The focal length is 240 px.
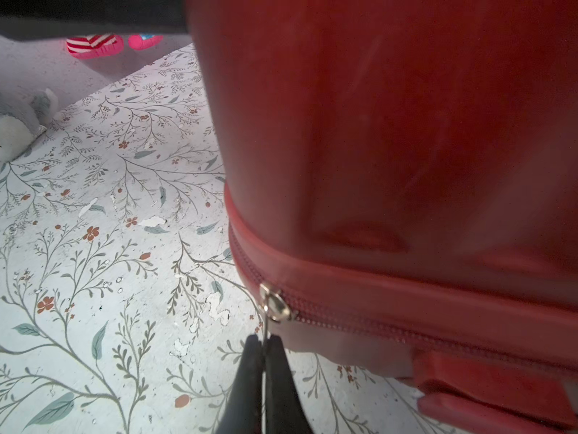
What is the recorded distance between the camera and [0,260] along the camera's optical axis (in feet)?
0.786

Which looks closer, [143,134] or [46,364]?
[46,364]

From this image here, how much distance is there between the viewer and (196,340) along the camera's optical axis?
19.5cm

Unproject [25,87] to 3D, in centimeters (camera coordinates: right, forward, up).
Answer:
(-55.5, 44.9, 25.5)

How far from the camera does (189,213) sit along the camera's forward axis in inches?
10.83

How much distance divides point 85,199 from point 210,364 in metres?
0.268

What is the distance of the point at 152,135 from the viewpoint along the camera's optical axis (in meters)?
0.375

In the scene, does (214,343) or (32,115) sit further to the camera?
(32,115)

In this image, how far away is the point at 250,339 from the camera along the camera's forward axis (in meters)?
0.091

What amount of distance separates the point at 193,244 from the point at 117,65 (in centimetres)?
60.2

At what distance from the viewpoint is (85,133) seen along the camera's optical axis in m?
0.387

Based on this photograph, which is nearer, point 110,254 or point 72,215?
point 110,254

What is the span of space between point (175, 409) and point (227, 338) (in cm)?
5.5

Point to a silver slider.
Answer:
[273,306]

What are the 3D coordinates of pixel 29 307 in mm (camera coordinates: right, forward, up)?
(-251, 209, -82)

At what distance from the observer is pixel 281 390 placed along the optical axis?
0.223 feet

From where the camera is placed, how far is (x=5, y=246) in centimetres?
25.1

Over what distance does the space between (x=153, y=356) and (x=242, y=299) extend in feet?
0.269
